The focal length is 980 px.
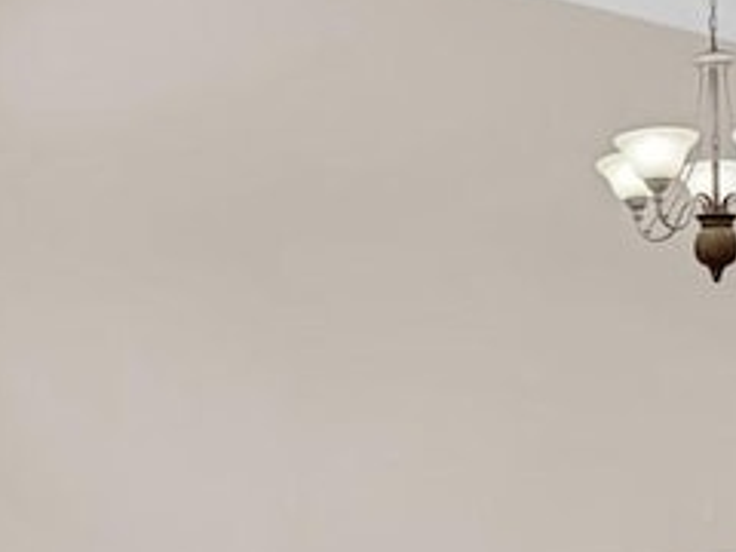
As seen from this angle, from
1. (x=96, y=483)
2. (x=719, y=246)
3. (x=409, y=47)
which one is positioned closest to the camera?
(x=719, y=246)

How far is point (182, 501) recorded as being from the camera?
382 centimetres

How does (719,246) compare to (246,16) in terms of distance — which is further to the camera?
(246,16)

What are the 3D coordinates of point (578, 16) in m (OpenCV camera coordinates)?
(1.05, -1.27, 4.81)

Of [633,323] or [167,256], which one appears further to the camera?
[633,323]

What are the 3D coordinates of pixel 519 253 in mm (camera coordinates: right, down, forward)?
(725, -105, 4569)

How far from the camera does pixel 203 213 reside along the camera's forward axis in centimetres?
392

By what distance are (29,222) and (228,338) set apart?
81cm

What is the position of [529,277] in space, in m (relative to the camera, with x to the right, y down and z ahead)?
(0.77, 0.01, 4.59)

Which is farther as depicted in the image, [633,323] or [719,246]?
[633,323]

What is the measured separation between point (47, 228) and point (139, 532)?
3.77 ft

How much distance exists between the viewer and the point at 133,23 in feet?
12.7

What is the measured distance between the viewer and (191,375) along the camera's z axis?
12.7ft

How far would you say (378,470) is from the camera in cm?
418

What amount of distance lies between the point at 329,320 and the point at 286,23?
1.22 meters

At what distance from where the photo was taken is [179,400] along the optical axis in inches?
151

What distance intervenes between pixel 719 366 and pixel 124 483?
3077mm

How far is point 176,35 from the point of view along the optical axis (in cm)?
394

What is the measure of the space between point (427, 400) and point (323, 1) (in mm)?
1737

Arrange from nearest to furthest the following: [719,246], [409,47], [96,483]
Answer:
[719,246] → [96,483] → [409,47]

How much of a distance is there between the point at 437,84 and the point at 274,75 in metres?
0.76

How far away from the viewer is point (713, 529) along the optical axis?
4.97 meters

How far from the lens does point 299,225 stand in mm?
4085
